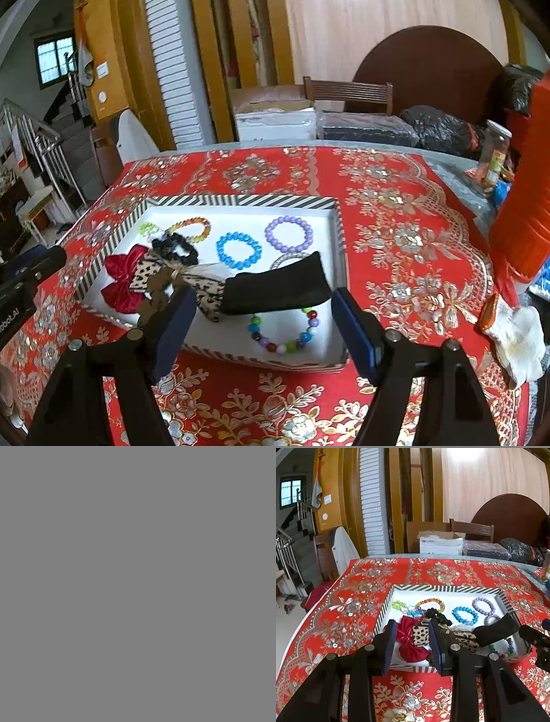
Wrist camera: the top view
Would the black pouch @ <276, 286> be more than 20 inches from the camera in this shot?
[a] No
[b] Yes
[a] No
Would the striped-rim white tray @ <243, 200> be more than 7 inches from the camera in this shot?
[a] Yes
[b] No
[a] Yes
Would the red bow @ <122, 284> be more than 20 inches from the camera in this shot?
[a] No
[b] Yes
[a] No
